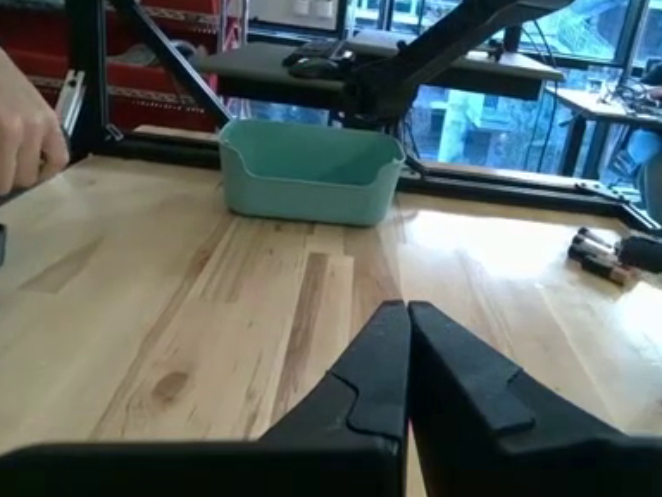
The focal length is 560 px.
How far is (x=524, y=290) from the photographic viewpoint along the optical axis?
1.704 ft

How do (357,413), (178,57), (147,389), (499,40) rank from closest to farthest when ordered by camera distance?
(357,413), (147,389), (178,57), (499,40)

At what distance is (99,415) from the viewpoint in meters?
0.324

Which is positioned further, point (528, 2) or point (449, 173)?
point (449, 173)

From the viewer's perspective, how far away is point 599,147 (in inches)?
106.65

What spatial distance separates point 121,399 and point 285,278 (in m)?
0.190

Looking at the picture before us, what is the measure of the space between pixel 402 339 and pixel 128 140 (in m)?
0.753

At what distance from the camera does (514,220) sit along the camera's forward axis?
0.696 m

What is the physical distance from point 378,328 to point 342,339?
332 millimetres

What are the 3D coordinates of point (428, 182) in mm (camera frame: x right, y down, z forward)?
(132, -90, 747)

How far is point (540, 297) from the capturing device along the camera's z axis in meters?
0.512

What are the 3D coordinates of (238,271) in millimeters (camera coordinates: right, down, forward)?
(-80, 20, 497)

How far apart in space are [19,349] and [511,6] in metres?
0.483

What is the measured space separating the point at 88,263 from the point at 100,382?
16.2 cm

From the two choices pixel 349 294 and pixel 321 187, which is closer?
pixel 349 294

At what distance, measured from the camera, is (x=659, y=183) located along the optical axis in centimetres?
260.1

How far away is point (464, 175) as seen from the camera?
804 millimetres

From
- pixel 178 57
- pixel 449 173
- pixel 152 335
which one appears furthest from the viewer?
pixel 449 173

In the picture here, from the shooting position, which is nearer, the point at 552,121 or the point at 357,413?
the point at 357,413

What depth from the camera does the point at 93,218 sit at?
568mm

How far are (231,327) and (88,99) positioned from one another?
45.1 centimetres

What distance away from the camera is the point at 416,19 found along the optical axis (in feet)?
10.736

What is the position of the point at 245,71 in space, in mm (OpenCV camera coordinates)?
(-172, -361, 1134)
